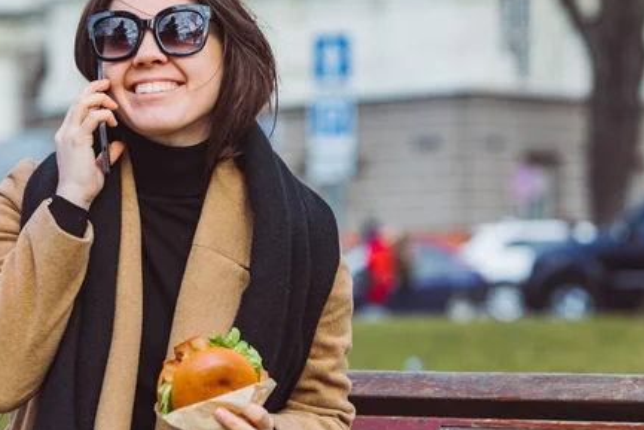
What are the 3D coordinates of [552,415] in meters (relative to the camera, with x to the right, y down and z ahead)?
(0.50, 0.43, 4.34)

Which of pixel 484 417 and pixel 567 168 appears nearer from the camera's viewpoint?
pixel 484 417

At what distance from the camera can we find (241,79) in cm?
379

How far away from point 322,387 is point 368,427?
66cm

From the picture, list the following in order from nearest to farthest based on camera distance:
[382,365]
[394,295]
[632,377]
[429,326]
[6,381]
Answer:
[6,381] < [632,377] < [382,365] < [429,326] < [394,295]

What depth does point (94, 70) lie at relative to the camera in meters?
3.83

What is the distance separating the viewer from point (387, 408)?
4.52 m

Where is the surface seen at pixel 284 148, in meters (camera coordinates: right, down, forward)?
(-0.82, -1.48, 44.43)

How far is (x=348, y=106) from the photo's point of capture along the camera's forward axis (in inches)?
694

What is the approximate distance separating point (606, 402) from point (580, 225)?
27997 millimetres

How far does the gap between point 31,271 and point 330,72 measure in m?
14.2

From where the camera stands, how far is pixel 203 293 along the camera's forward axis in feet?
12.1

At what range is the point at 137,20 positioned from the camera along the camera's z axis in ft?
12.1

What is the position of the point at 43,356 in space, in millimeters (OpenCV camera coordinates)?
(-497, 253, 3570)

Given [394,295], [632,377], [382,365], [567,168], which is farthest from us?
[567,168]

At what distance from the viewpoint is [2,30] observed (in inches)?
2137

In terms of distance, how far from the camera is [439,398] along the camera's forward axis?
4.39 metres

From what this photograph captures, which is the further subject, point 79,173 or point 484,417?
point 484,417

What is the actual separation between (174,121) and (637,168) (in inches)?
1181

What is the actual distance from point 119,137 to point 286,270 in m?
0.41

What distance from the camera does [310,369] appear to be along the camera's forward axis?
3.83 m

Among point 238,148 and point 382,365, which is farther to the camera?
point 382,365

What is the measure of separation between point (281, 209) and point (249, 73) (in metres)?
0.28
